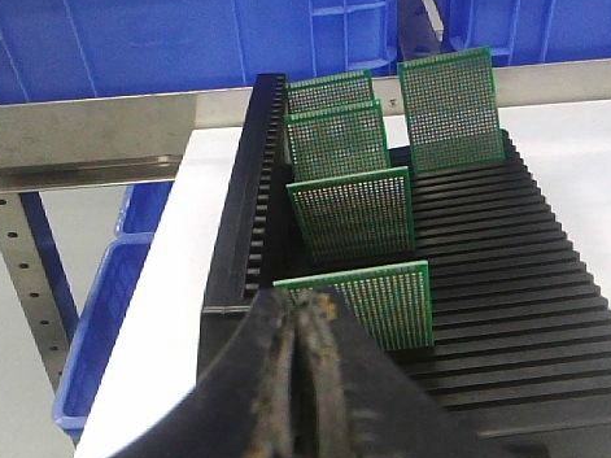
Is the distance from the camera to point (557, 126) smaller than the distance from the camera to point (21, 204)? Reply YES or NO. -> YES
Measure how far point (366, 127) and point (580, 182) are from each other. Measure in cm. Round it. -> Approx. 18 centimetres
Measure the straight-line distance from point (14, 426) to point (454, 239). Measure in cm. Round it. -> Approx. 116 centimetres
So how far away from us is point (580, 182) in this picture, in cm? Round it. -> Approx. 46 centimetres
